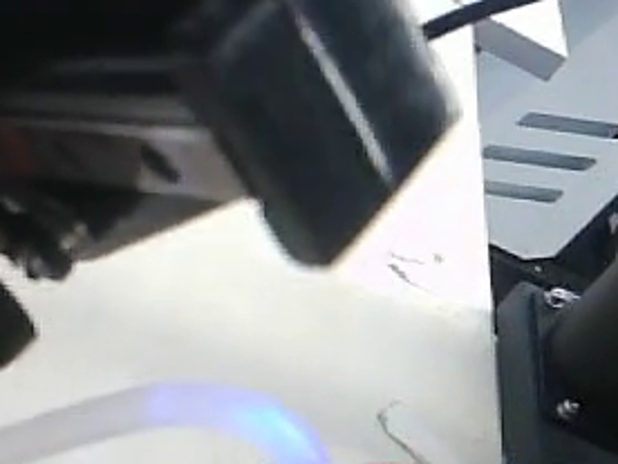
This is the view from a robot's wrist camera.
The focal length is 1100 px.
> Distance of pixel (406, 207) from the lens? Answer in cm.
around 54.2 centimeters
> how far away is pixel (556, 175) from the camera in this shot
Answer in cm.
around 149.6 centimeters
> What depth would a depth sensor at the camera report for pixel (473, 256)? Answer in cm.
around 53.6 centimeters
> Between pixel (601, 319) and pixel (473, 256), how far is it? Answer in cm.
around 10.4 centimeters
